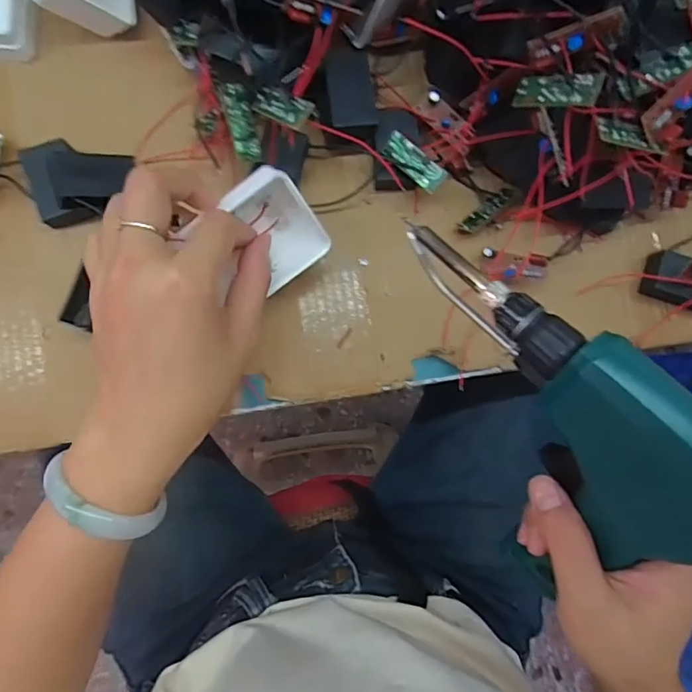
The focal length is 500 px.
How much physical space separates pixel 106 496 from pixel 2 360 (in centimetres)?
14.4

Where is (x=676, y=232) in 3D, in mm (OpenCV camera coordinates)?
(234, -81, 357)

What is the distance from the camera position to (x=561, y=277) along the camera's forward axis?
1.203 ft

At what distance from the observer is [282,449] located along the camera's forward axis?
3.061 feet

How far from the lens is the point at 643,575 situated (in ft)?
0.754

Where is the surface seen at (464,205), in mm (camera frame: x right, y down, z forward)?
(82, -98, 350)

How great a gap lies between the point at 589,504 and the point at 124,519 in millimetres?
219

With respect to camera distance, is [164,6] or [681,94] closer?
[681,94]

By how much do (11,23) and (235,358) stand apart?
0.264 m

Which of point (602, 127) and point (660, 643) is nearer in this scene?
point (660, 643)

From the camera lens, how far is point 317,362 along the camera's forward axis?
1.078 ft

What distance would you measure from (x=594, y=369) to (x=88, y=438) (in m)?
0.223

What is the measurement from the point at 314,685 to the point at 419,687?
5.5 centimetres

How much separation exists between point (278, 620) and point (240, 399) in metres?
0.148

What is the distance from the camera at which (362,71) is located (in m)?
0.315

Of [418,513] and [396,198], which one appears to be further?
[418,513]

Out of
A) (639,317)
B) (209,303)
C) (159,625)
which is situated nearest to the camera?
(209,303)

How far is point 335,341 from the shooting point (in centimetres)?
33.4

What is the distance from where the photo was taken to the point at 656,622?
22.6cm

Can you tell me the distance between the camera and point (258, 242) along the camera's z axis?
28.2 centimetres

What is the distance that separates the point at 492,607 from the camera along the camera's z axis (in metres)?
0.436

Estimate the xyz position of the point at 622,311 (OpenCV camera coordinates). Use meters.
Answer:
(0.191, -0.024, 0.349)

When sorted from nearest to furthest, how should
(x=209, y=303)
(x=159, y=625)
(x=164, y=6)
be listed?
(x=209, y=303) → (x=164, y=6) → (x=159, y=625)
